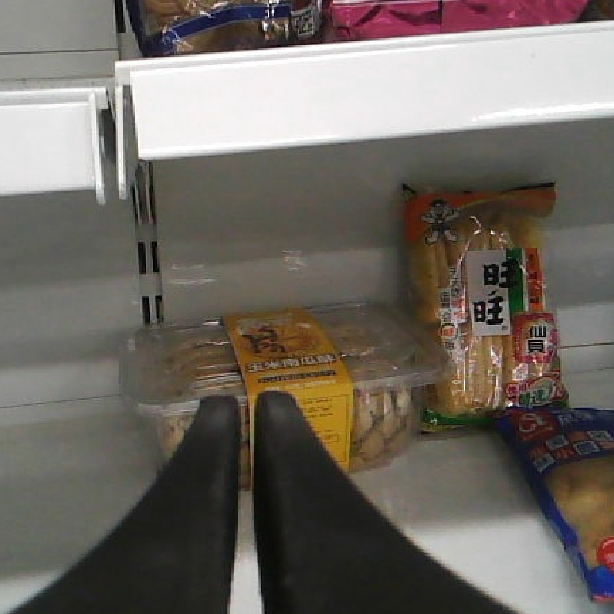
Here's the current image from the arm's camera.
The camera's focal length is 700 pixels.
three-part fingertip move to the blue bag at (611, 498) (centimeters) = right 22.9, down 21.3 and forward 25.1
